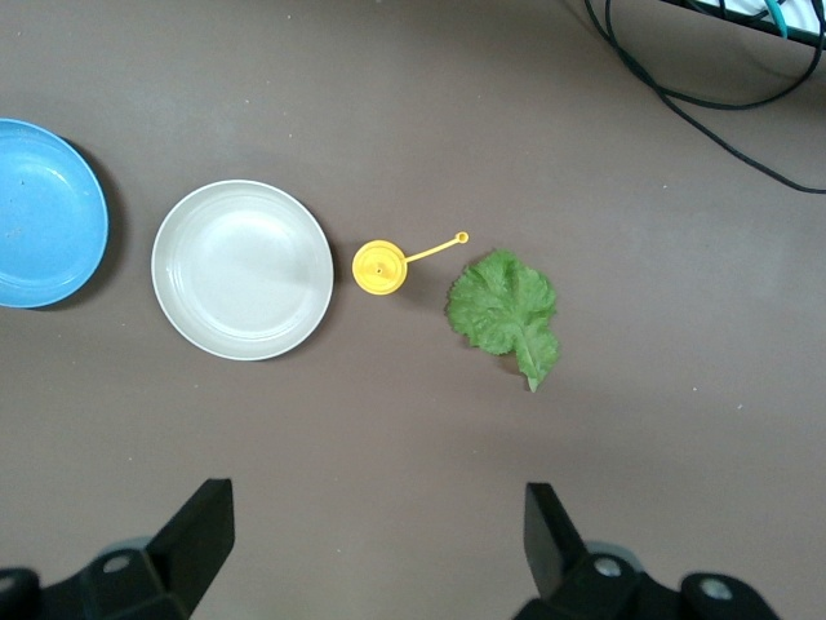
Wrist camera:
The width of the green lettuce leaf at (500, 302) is 14.3 centimeters.
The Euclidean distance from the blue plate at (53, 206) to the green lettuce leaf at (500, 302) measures 50.9 centimeters.
